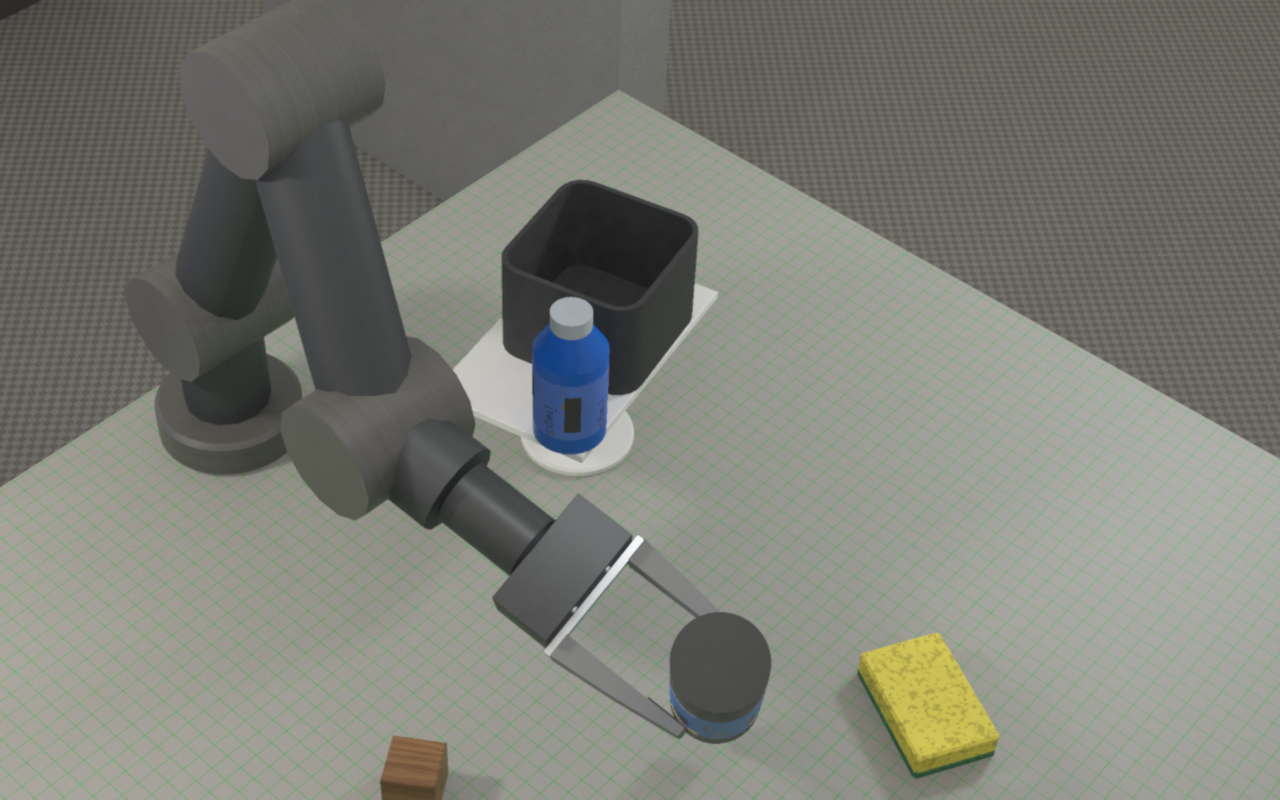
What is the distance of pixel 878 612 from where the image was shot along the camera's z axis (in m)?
1.495

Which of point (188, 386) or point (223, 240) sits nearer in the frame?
point (223, 240)

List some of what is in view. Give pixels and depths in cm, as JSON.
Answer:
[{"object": "bin", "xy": [606, 267], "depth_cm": 158.5}, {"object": "sponge", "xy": [927, 705], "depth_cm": 140.5}]

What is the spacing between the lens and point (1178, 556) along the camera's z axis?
1545 millimetres

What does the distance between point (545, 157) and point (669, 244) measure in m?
0.367

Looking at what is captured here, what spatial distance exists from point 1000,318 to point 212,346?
0.682 metres

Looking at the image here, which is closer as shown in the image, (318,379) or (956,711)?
(318,379)

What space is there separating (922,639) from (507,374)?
36.6cm

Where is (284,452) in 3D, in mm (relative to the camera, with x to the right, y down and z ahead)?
(-282, 42, 1580)

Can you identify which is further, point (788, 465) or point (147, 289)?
point (788, 465)

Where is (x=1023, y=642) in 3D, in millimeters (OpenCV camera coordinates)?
(285, 180, 1479)

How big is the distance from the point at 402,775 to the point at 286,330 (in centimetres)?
49.3

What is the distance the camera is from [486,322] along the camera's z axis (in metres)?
1.705

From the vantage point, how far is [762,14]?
336.1 centimetres

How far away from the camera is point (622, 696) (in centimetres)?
127.2

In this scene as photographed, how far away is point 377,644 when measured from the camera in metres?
1.456

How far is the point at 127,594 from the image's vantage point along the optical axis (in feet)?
4.857

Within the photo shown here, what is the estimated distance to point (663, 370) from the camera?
5.481 feet
